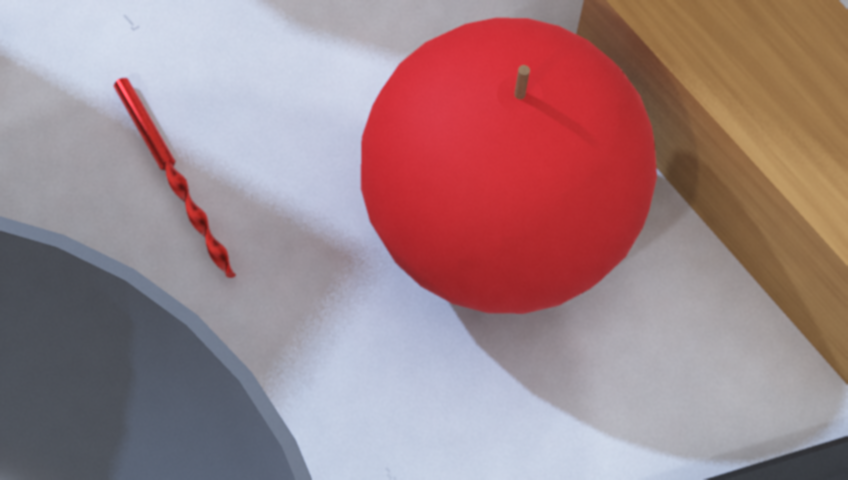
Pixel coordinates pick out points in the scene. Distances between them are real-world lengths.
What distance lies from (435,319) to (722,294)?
0.074 meters

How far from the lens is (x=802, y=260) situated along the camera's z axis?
0.387 meters

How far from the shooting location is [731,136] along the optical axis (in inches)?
15.14

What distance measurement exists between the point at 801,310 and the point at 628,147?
0.071m

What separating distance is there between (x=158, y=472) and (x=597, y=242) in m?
0.110

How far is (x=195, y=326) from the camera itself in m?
0.319

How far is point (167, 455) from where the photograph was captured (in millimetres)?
351

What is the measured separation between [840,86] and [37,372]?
20.2 cm

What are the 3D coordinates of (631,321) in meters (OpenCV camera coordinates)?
(0.052, 0.021, 0.407)

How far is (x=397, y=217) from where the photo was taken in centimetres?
36.7

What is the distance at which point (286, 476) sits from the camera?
0.313 meters

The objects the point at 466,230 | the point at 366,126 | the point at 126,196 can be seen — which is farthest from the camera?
the point at 126,196

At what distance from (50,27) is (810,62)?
202mm

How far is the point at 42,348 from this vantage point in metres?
0.353

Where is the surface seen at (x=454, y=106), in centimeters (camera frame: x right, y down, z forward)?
(0.7, -3.0, 35.9)

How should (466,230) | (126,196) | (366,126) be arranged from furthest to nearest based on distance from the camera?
(126,196) > (366,126) > (466,230)

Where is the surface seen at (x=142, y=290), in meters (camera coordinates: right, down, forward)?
(-0.056, 0.010, 0.322)

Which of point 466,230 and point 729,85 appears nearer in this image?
point 466,230

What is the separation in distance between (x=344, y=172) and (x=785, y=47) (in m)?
0.117

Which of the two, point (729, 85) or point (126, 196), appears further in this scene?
point (126, 196)

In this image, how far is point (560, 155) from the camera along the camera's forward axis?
1.165ft

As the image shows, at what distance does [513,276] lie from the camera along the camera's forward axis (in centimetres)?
36.4
